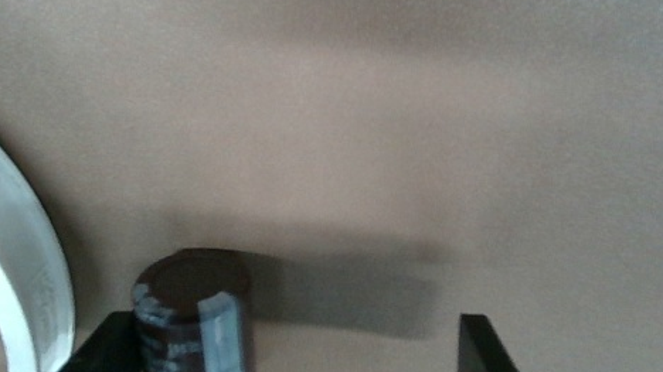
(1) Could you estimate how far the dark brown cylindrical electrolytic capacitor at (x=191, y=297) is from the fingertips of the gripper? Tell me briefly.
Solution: That's about 4.4 cm.
